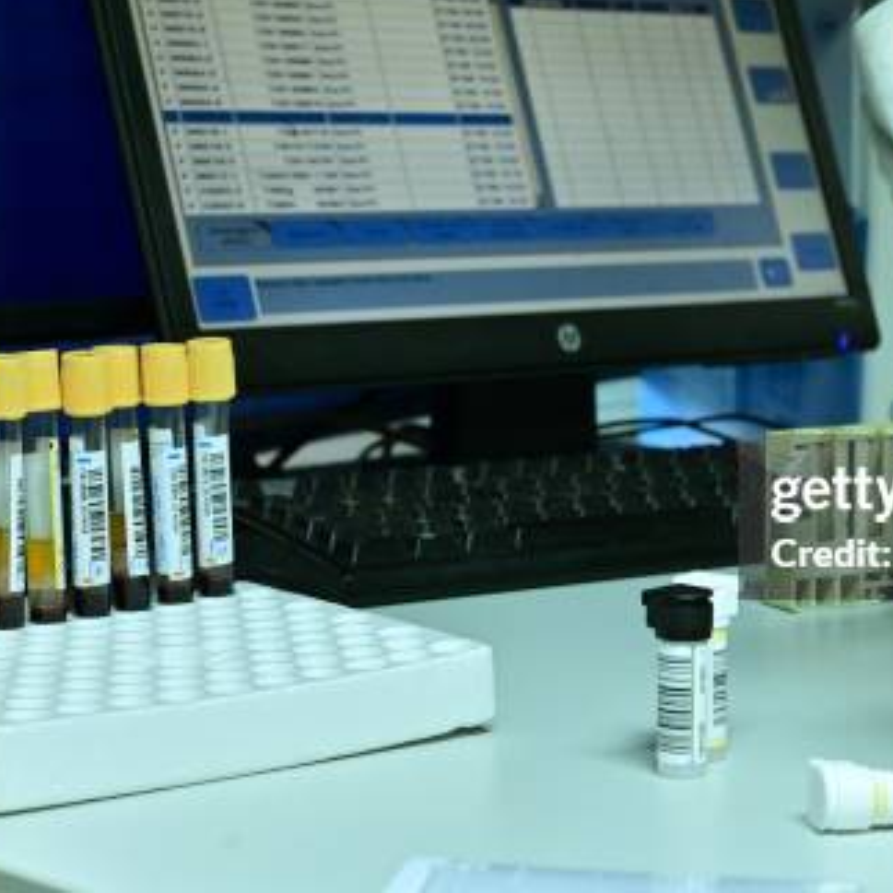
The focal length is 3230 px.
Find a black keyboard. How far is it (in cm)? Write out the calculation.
Position in the image: (485, 523)
Opposite edges: (241, 540), (734, 507)
Size in the image = √((734 − 241)² + (540 − 507)²) = 494 px
Real size ≈ 20.5 cm
Distance = focal length × real size ÷ size in the image = 3230 × 20.5 ÷ 494 = 134.0 cm
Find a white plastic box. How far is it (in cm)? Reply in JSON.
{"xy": [142, 700], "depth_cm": 105.0}
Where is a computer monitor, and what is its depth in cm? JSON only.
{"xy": [457, 103], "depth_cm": 152.1}
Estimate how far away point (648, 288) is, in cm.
156.0
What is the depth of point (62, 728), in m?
1.021
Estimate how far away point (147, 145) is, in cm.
141.4
